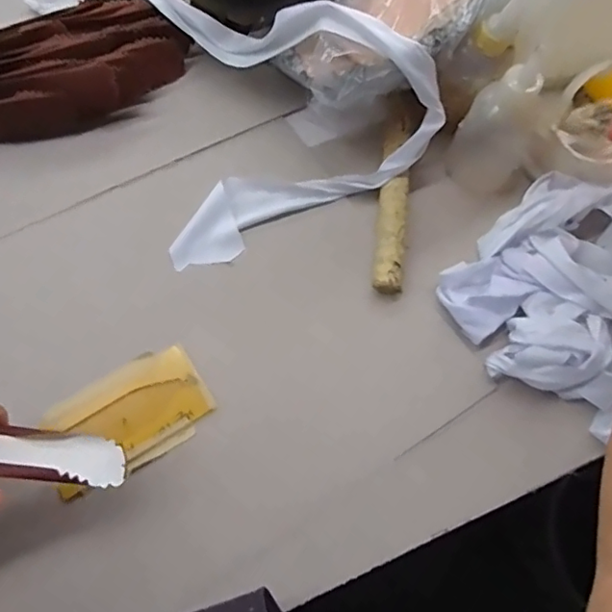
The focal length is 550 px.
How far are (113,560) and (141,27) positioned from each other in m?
0.49

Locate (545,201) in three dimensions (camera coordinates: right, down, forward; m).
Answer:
(0.209, -0.091, 0.496)

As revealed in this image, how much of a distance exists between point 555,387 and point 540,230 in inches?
5.41

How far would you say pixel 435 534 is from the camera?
1.413 feet

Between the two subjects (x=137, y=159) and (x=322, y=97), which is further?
(x=137, y=159)

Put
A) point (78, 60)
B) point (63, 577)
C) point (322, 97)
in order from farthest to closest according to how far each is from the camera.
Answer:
point (78, 60), point (322, 97), point (63, 577)

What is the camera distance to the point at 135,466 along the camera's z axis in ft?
1.45

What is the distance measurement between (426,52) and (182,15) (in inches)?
9.92

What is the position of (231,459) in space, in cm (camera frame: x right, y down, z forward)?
(-6.2, 12.7, 45.3)

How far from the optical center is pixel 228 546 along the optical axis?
42.8 cm

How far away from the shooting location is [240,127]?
56.2cm

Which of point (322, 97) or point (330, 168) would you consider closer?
point (322, 97)

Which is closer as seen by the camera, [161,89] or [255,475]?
[255,475]

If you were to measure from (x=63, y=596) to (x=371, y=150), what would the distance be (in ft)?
1.53

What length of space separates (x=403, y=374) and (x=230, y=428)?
6.09 inches

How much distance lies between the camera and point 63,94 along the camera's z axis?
0.51 metres

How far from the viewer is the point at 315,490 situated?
44.2 centimetres

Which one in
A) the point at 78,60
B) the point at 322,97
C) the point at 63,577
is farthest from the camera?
the point at 78,60

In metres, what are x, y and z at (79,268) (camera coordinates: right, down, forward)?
(-0.211, -0.034, 0.504)

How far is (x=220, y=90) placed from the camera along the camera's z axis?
1.874 feet

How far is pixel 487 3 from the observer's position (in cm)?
45.6

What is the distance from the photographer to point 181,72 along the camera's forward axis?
0.57 m

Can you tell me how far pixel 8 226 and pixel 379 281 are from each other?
351 mm
